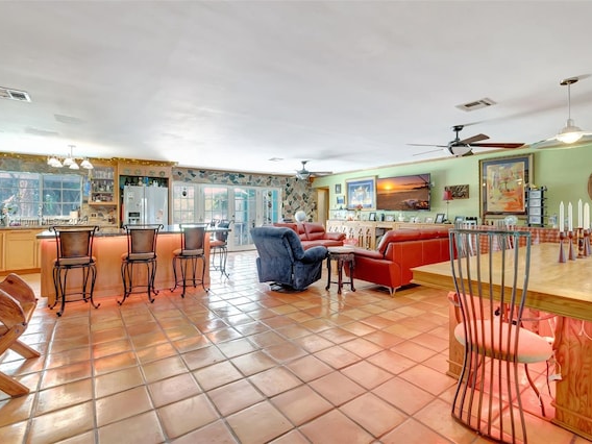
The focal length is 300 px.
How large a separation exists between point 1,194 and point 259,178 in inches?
243

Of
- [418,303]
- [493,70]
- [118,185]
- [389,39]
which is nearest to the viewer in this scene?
[389,39]

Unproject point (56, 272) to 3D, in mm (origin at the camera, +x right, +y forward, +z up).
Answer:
(-3027, 3724, -637)

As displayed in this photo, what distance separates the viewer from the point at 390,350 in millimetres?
2660

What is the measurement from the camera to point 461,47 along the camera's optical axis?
2.42 m

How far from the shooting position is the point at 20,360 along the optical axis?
7.96ft

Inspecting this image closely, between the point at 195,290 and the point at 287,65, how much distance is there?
345 centimetres

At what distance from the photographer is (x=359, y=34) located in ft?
7.27

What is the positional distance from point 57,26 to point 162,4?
0.85 meters

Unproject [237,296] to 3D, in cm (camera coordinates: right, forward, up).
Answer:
(-85, 432, -107)

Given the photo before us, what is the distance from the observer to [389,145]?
5.95m

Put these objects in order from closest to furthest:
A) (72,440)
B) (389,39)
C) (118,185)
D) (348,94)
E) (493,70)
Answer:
(72,440)
(389,39)
(493,70)
(348,94)
(118,185)

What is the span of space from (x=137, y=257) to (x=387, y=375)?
3285 mm

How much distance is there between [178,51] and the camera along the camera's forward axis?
2.39 m

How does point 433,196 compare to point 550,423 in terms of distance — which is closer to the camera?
point 550,423

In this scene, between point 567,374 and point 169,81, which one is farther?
point 169,81

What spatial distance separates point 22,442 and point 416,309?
3700 millimetres

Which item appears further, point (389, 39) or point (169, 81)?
point (169, 81)

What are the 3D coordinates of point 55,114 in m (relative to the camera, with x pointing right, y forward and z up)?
(-3.07, 3.77, 1.38)

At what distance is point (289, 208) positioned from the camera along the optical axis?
34.0 feet

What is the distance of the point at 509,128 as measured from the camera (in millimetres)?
4717

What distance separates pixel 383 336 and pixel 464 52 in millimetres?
2588

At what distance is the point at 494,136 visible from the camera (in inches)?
205
